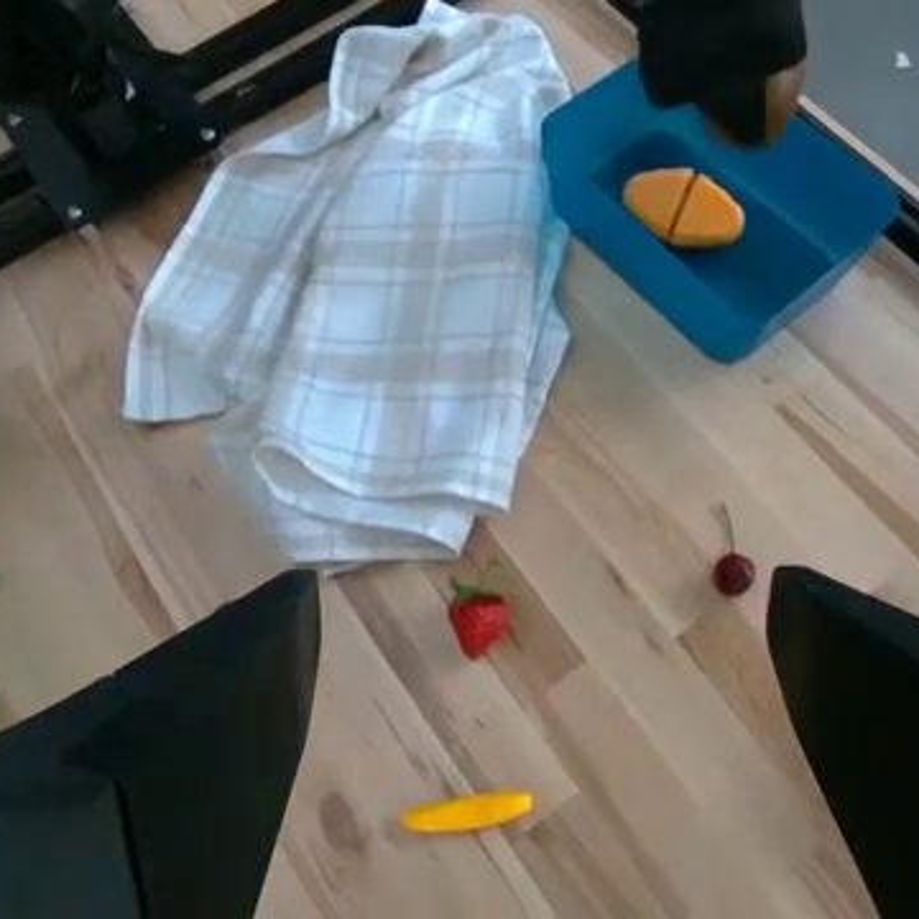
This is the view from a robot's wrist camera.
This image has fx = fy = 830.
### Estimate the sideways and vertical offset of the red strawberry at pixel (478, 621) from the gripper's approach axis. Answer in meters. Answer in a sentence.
The alignment correction needed for the red strawberry at pixel (478, 621) in the gripper's frame is 0.010 m left and 0.173 m down.

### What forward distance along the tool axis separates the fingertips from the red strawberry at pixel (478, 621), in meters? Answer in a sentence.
For the fingertips to be even with the red strawberry at pixel (478, 621), the arm must advance 0.275 m.

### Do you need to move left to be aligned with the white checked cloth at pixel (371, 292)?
yes

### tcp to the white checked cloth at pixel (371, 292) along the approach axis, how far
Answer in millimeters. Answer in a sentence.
Only counting the approach direction, the white checked cloth at pixel (371, 292) is forward of the fingertip plane by 425 mm.

